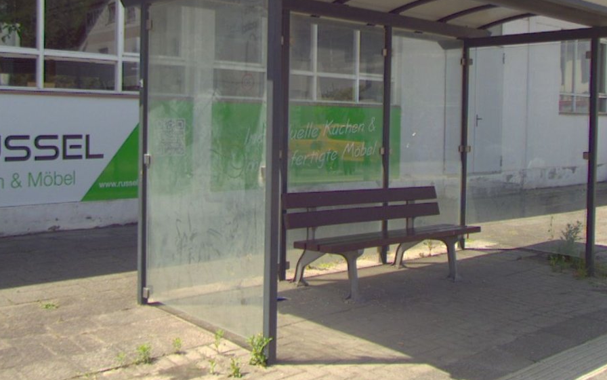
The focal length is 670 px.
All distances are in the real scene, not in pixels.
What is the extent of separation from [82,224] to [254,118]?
9.74ft

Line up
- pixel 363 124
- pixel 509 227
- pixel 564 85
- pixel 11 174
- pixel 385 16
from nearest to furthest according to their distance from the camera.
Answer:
pixel 385 16 < pixel 11 174 < pixel 509 227 < pixel 363 124 < pixel 564 85

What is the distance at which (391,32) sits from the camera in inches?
256

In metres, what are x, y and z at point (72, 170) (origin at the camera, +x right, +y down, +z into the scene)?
(-2.76, -0.22, 7.84)

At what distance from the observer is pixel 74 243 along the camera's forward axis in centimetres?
696

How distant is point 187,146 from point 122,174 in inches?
41.4

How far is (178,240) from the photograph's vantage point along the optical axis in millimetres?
7443

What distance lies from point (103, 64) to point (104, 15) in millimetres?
578

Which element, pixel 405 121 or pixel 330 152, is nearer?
pixel 330 152

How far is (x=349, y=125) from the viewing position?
1117cm

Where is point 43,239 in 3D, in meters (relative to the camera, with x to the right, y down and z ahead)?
(-2.87, 0.52, 7.25)

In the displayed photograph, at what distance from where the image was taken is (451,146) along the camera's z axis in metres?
13.2

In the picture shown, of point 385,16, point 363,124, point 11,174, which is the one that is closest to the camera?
point 385,16

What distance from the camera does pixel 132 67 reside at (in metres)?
8.24

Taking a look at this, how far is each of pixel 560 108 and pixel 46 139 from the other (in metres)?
12.5

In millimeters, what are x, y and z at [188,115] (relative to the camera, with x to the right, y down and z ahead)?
(-1561, -960, 8937)

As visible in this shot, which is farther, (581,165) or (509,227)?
(581,165)

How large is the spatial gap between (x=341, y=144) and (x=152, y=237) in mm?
4445

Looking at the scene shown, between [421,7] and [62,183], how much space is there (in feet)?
14.8

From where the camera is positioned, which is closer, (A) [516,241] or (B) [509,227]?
(A) [516,241]

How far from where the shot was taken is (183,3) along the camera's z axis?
14.4ft

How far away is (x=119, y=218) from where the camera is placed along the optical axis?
325 inches

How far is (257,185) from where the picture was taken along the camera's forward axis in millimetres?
9855
